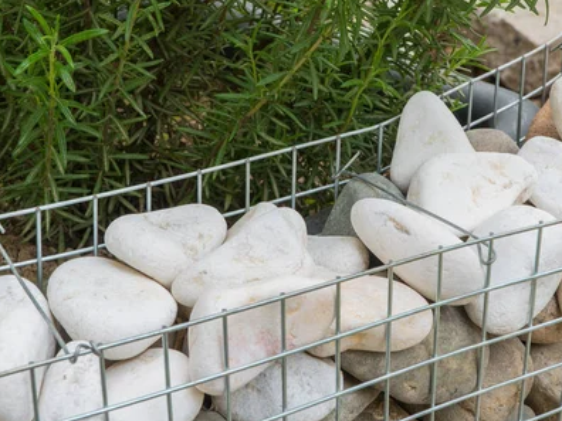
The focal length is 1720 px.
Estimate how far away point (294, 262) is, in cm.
148.2
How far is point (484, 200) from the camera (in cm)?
158.7
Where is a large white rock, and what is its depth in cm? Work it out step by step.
Location: (254, 328)
Opposite edges: (189, 360), (334, 289)
Size in the image = √((334 − 189)² + (360 − 289)²) = 161 px
True size ≈ 13.0 cm
Depth = focal length × true size / size in the image = 1720 × 13.0 / 161 = 138.9 cm
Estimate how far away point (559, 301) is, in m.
1.560
